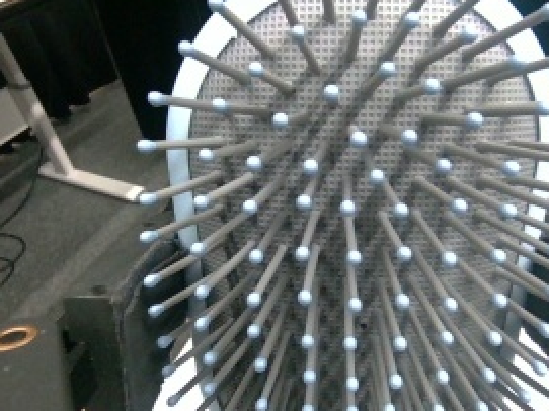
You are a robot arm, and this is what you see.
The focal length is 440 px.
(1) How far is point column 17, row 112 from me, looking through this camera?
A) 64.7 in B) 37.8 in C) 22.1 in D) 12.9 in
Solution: A) 64.7 in
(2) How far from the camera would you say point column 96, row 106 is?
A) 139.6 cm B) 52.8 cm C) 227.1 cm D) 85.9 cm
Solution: C) 227.1 cm
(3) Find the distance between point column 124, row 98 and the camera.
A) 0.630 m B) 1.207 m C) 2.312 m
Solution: C) 2.312 m
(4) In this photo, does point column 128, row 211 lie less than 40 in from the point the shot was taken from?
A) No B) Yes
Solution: A) No
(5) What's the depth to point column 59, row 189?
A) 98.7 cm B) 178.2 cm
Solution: B) 178.2 cm
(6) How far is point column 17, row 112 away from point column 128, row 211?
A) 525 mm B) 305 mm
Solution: A) 525 mm
